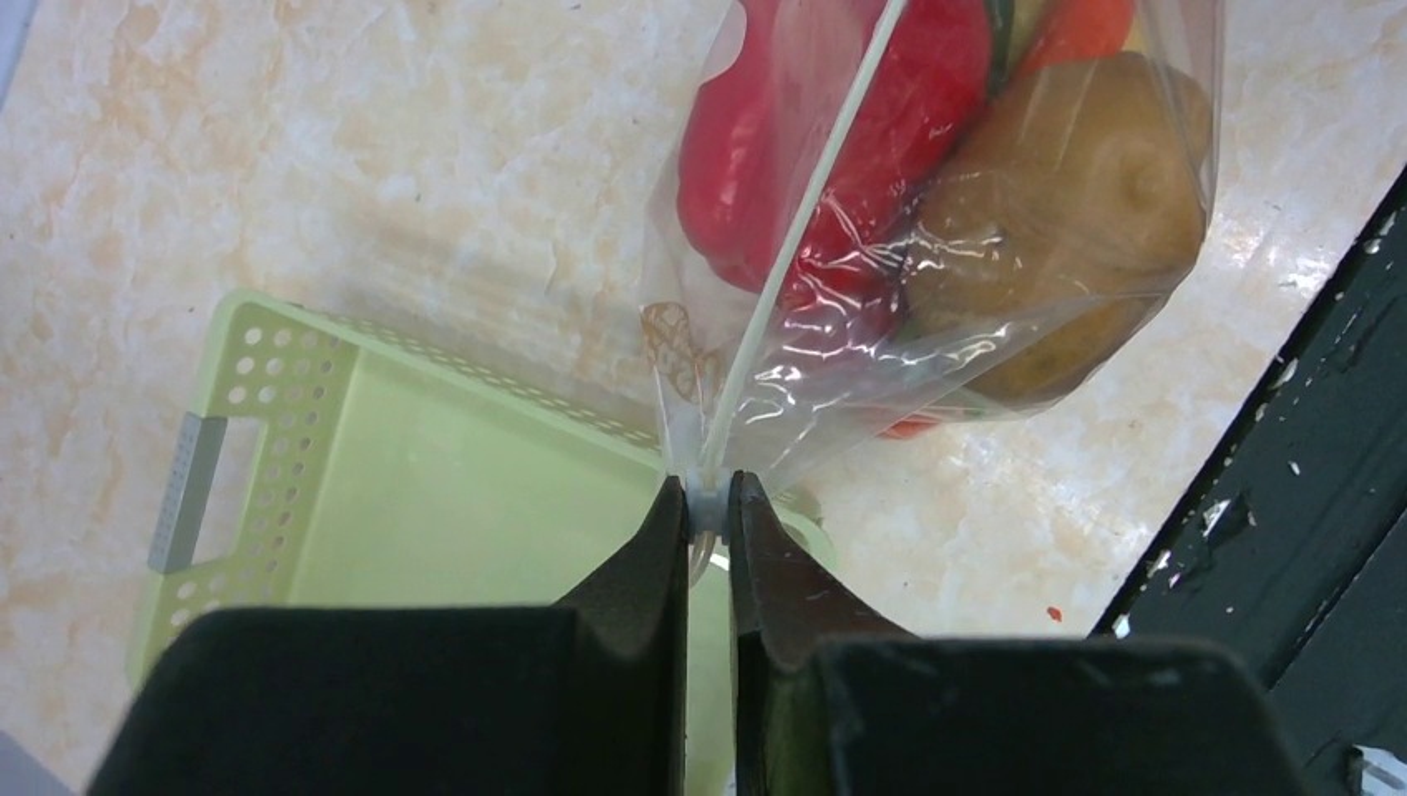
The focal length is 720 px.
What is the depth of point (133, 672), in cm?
34.1
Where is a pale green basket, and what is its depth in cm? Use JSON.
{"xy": [452, 490], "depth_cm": 38.6}
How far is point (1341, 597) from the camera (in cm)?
28.6
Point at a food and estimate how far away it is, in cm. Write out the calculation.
Pixel: (1062, 216)
Edge pixels: (983, 322), (1180, 74)
Apparent size = √((1180 - 983)² + (322 - 74)²) = 317 px
Real size ≈ 7.2 cm
Distance = focal length · real size / apparent size = 720 · 7.2 / 317 = 16.4 cm
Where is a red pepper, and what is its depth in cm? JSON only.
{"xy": [921, 103], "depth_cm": 16.9}
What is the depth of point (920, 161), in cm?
17.3
